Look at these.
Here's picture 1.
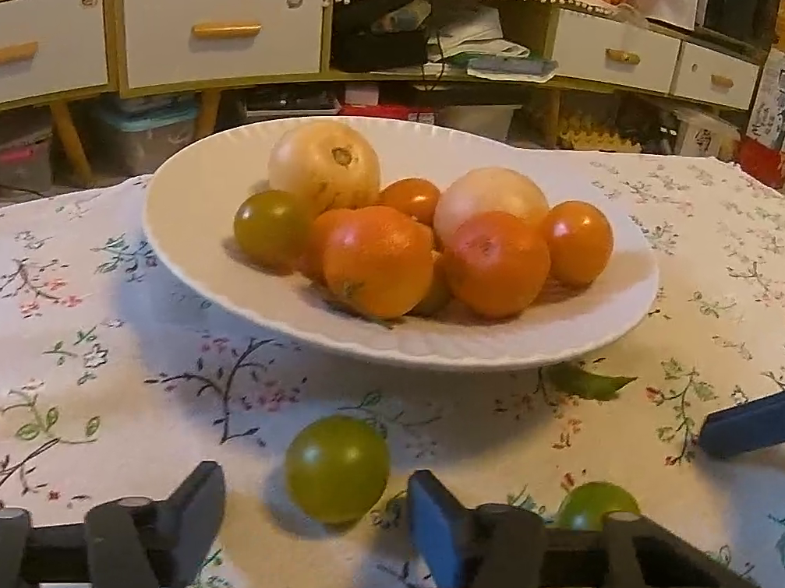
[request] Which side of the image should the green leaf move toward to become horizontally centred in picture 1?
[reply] Left.
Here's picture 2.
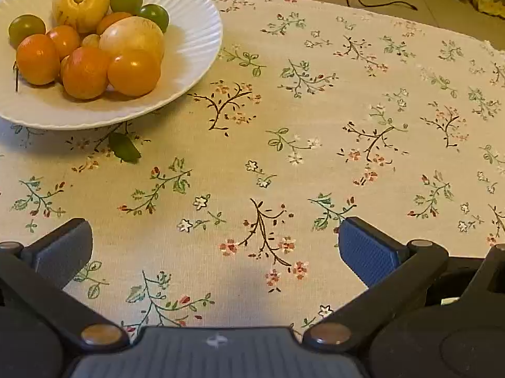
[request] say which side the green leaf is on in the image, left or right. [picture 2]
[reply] Left.
